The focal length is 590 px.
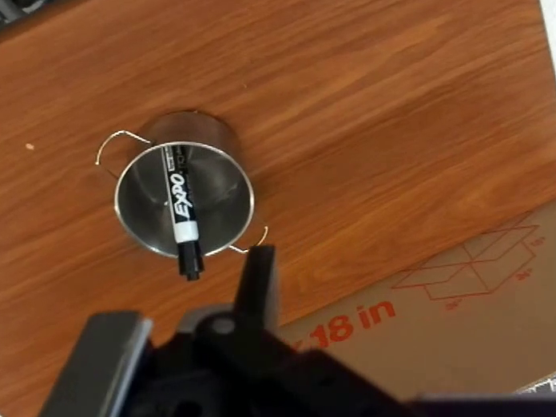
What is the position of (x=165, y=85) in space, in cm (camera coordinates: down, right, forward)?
(-9.0, -8.1, 43.8)

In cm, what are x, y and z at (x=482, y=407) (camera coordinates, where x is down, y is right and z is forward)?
(3.3, 3.4, 9.4)

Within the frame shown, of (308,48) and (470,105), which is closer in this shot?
(308,48)

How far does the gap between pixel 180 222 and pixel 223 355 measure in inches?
12.37

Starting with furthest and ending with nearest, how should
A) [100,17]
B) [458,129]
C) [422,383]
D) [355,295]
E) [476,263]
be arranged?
[355,295] → [476,263] → [458,129] → [422,383] → [100,17]

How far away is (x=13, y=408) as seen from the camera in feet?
1.90

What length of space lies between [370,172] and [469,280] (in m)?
0.13

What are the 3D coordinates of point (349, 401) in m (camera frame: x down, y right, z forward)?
(0.029, 0.011, 0.087)

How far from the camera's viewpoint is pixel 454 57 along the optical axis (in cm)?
45.0

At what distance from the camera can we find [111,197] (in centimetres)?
48.0

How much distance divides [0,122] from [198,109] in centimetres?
13.9

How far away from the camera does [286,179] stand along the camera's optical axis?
0.49 meters

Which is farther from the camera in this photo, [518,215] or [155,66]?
[518,215]

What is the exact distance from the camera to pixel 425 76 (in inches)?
17.92

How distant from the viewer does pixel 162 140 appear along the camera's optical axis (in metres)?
0.40

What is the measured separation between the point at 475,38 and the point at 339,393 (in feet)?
1.36

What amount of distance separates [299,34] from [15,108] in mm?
209

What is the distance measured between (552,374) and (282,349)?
0.37 meters

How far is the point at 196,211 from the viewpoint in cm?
46.4

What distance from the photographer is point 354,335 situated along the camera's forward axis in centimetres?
52.0

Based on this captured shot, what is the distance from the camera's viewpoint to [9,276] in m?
0.50

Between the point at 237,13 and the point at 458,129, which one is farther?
the point at 458,129

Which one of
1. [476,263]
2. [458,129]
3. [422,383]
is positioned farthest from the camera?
[476,263]
